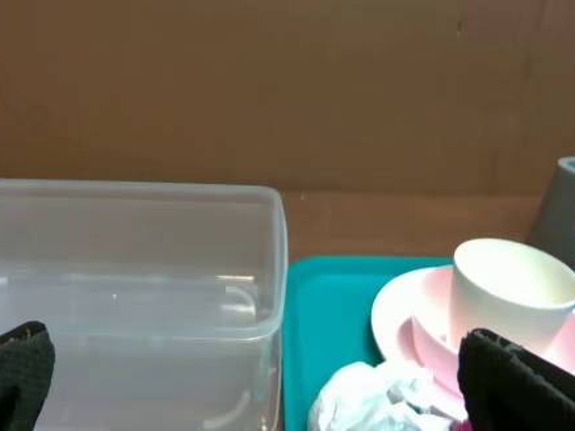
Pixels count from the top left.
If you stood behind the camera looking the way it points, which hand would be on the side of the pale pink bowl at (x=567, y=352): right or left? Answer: Right.
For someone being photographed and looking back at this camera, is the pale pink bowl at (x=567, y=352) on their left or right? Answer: Left.
